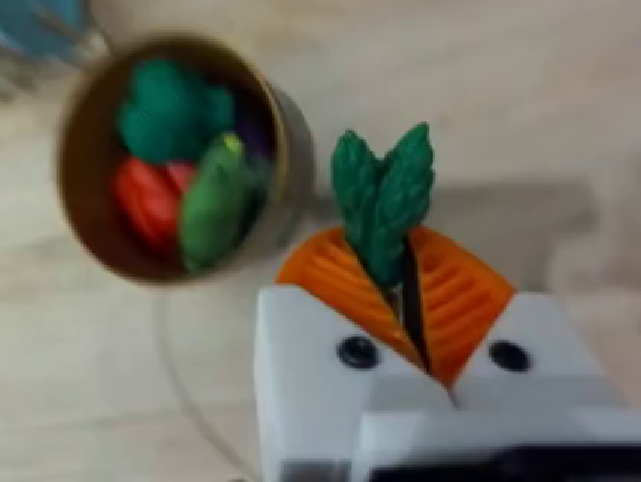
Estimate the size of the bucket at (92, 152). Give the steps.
Actual span ≈ 16.9 cm
Opposite edges: (61, 195), (303, 118)
Span in pixels = √((303 - 61)² + (195 - 118)²) = 254 px
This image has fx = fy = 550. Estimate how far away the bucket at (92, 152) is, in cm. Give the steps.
Depth = focal length × actual span / span in pixels = 550 × 16.9 / 254 = 36.6 cm
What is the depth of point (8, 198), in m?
0.449
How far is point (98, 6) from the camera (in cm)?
43.6
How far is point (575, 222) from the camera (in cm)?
32.8
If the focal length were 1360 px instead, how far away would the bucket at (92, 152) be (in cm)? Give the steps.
Depth = focal length × actual span / span in pixels = 1360 × 16.9 / 254 = 90.5 cm
